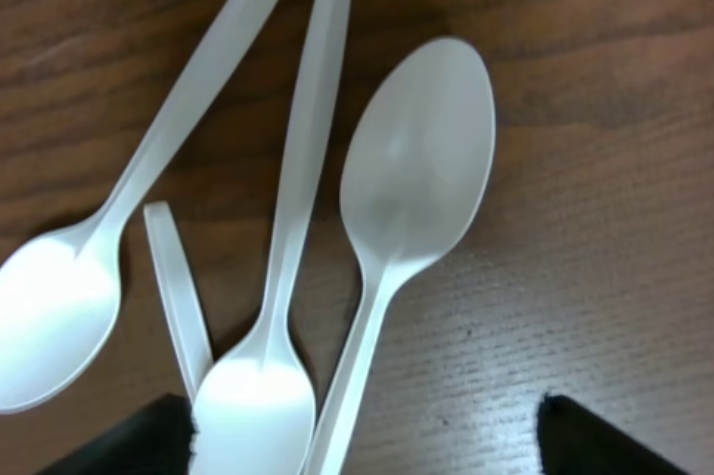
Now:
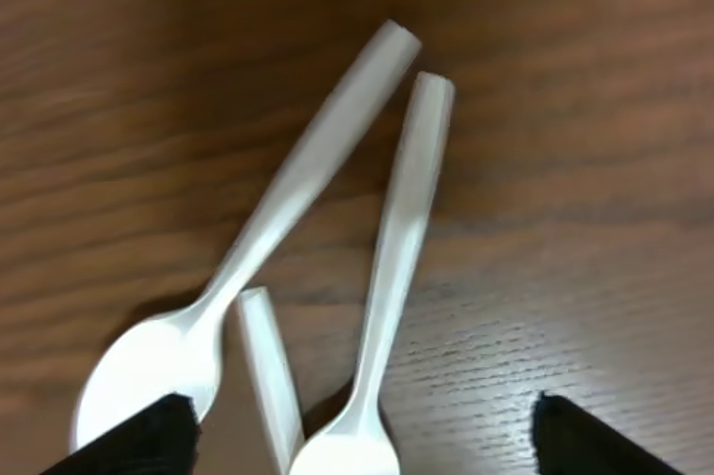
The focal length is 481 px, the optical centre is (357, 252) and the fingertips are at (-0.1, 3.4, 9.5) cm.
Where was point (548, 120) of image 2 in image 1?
[458, 9]
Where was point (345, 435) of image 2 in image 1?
[253, 360]
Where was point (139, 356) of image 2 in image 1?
[31, 279]
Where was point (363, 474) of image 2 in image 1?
[274, 403]
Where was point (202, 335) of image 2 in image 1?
[98, 254]
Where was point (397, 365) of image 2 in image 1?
[309, 285]
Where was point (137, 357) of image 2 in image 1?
[29, 281]
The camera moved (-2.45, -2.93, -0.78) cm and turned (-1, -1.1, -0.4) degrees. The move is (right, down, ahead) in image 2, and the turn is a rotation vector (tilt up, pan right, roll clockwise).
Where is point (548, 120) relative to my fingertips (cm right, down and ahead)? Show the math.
Same point in image 1: (458, 9)
Lens distortion: small
With the camera's turn undone = (458, 9) rotated by (1, 1.1, 0.4) degrees = (470, -2)
Parallax in y = -2 - 120 = -122 px
Pixels from centre = -2 - 252 = -254 px
Depth = (focal length * move down - pixels from centre * move ahead) / parallax = (481 * (-2.93) - (-254) * (-0.78)) / (-122) = (-1409.33 - 198.12) / (-122) = -1607.45 / (-122) = 13.2 cm
Right of the camera = (x - centre x) * depth / focal length = (548 - 357) * 13.2 / 481 = 5.2 cm
Down from the camera = (y - centre y) * depth / focal length = (120 - 252) * 13.2 / 481 = -3.6 cm
Offset = (right, down, depth) - fingertips = (5.2, -3.6, 13.2) - (-0.1, 3.4, 9.5) = (5.3, -7.0, 3.7) cm
Would closing now pinch that exact spot? no
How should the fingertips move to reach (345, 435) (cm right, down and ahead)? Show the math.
Same point in image 1: (253, 360)
Lens distortion: small
With the camera's turn undone = (253, 360) rotated by (1, 1.1, 0.4) degrees = (262, 350)
Parallax in y = 350 - 435 = -85 px
Pixels from centre = 350 - 252 = 98 px
Depth = (focal length * move down - pixels from centre * move ahead) / parallax = (481 * (-2.93) - 98 * (-0.78)) / (-85) = (-1409.33 - (-76.44)) / (-85) = -1332.89 / (-85) = 15.7 cm
Right of the camera = (x - centre x) * depth / focal length = (345 - 357) * 15.7 / 481 = -0.4 cm
Down from the camera = (y - centre y) * depth / focal length = (435 - 252) * 15.7 / 481 = 6.0 cm
Offset = (right, down, depth) - fingertips = (-0.4, 6.0, 15.7) - (-0.1, 3.4, 9.5) = (-0.3, 2.6, 6.2) cm
Would closing now pinch that exact spot? no
